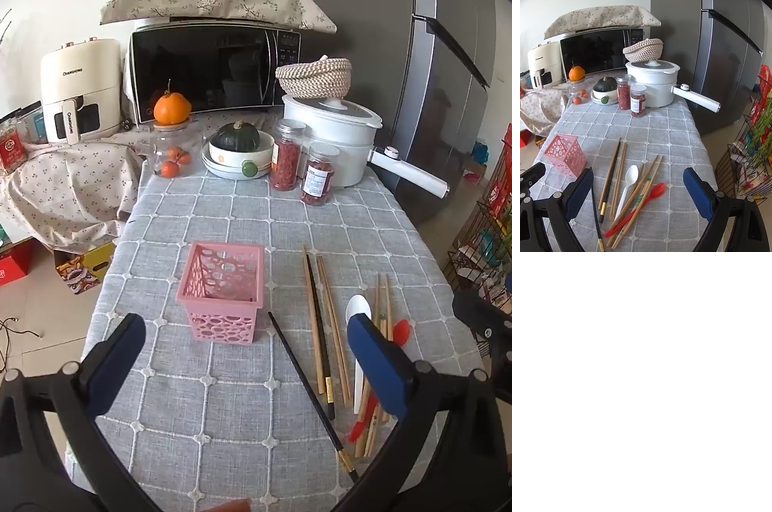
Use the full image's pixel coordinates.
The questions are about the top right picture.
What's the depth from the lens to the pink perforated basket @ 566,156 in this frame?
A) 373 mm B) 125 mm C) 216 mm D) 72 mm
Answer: C
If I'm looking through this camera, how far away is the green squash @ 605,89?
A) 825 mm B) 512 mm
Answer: B
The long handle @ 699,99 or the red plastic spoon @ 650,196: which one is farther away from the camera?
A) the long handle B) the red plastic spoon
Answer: A
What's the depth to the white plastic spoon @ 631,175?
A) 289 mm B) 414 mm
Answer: A
